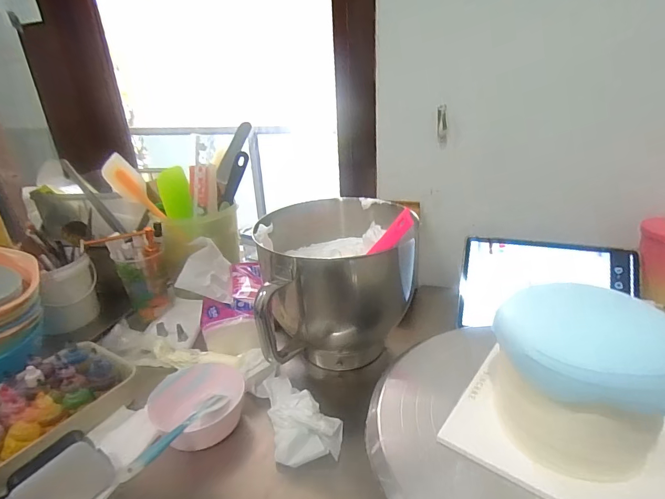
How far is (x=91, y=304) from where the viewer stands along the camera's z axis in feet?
2.509

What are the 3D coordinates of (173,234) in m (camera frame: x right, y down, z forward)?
(-0.298, -0.029, 0.733)

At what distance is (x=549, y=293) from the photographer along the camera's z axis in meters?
0.287

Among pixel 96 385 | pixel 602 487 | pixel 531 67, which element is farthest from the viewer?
pixel 531 67

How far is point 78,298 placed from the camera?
73.8 centimetres

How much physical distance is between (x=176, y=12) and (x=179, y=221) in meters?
0.693

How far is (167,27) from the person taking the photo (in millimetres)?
1068

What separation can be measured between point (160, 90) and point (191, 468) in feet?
3.279

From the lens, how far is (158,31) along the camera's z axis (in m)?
1.061

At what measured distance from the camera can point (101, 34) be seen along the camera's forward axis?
3.200ft

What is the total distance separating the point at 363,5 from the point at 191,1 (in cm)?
65.3

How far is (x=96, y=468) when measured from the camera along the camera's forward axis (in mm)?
428

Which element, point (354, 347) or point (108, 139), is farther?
point (108, 139)

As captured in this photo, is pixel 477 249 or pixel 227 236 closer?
pixel 477 249

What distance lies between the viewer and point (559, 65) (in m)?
0.759

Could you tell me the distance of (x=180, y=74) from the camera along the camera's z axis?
1.126 meters

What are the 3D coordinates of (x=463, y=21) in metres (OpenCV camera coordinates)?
(0.249, -0.433, 0.744)

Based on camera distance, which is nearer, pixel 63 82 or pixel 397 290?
pixel 397 290

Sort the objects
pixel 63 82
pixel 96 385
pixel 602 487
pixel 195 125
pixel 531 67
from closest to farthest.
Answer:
1. pixel 602 487
2. pixel 96 385
3. pixel 531 67
4. pixel 63 82
5. pixel 195 125

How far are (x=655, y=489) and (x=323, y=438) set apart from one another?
31.1 centimetres

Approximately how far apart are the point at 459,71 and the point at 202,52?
0.763 m

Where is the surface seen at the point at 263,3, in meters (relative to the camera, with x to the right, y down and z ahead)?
(-0.201, -0.716, 1.143)

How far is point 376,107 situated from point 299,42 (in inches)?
26.00
